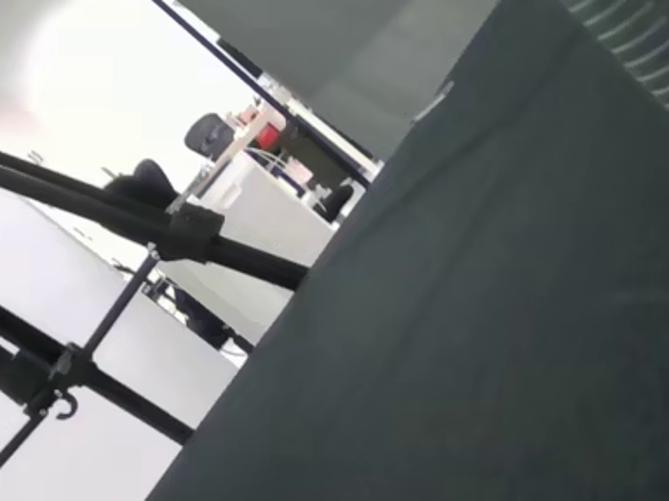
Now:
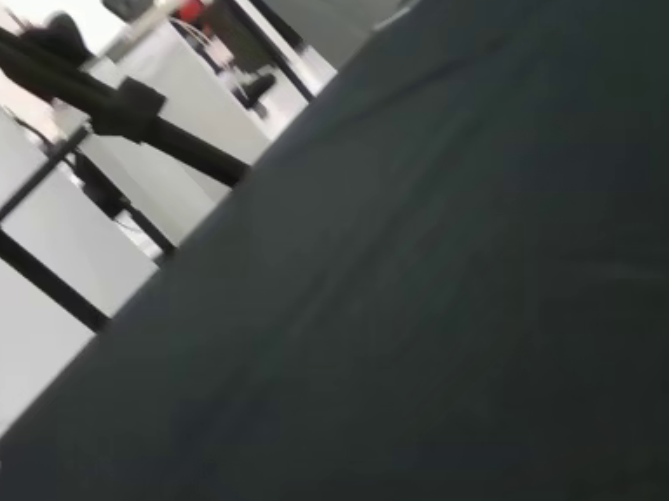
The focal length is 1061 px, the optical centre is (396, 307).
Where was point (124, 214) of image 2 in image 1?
[229, 342]
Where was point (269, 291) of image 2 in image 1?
[325, 382]
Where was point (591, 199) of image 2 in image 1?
[602, 239]
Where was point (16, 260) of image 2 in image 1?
[113, 393]
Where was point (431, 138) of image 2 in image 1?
[463, 210]
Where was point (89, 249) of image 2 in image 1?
[195, 378]
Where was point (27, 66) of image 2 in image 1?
[93, 208]
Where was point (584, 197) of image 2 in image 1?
[596, 239]
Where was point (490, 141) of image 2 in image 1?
[514, 203]
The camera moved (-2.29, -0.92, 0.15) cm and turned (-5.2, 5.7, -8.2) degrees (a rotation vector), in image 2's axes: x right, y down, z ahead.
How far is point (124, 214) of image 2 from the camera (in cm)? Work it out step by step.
In image 1: (229, 342)
Lens distortion: small
Corrected for the turn = (229, 342) rotated by (5.2, -5.7, 8.2) degrees = (122, 213)
Parallax in x = 122 - 124 = -2 px, too small to triangulate
Depth ≈ 361.5 cm
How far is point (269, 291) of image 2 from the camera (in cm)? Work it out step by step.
In image 1: (325, 382)
Lens distortion: small
Corrected for the turn = (325, 382) rotated by (5.2, -5.7, 8.2) degrees = (215, 268)
Parallax in x = 215 - 269 = -54 px
Pixels from centre = 215 - 396 = -181 px
Depth = (focal length * move right - pixels from centre * move ahead) / parallax = (1061 * (-2.29) - (-181) * 0.15) / (-54) = (-2429.69 - (-27.15)) / (-54) = -2402.54 / (-54) = 44.5 cm
